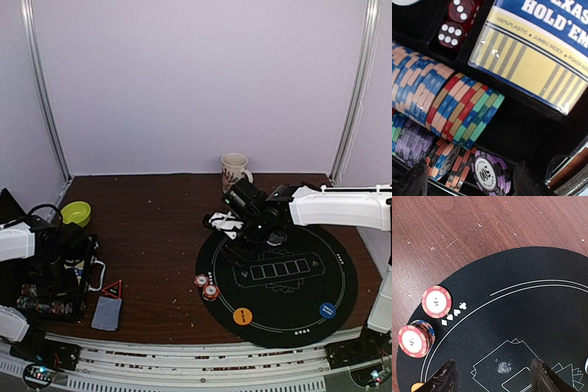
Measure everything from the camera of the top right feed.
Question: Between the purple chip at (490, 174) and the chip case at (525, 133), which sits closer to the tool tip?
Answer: purple chip

